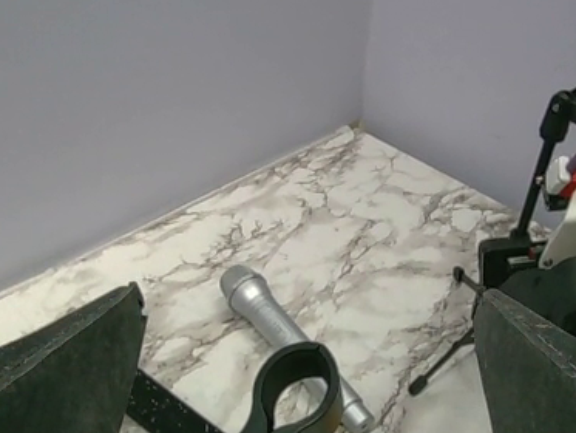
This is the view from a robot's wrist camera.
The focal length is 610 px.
**Order the spot at (84, 432) and the spot at (448, 71) by distance to the camera: which is closest? Use a full sentence.**
Of the spot at (84, 432) and the spot at (448, 71), the shallower in depth is the spot at (84, 432).

**Tell me whether the spot at (48, 432) is closer to the camera than the spot at (212, 62). Yes or no?**
Yes

**Compute the depth of the spot at (36, 99) in camera coordinates. Use a full sentence.**
Relative to the camera, the spot at (36, 99) sits at a depth of 64.0 centimeters.

**Q: distance between the spot at (212, 62) and the spot at (570, 353)? Reply in plain English.**
Straight-line distance, the spot at (212, 62) to the spot at (570, 353): 72.4 centimeters.

**distance camera the spot at (27, 395)
Use a full sentence.**
The distance from the camera to the spot at (27, 395) is 9.6 centimeters.

**the spot at (570, 353) further than 20 centimeters from cam
Yes or no?**
No

**Calculate the distance from the spot at (84, 432) to the spot at (448, 71). Use a full sentence.**
A string stretched from the spot at (84, 432) to the spot at (448, 71) would measure 85.0 centimeters.

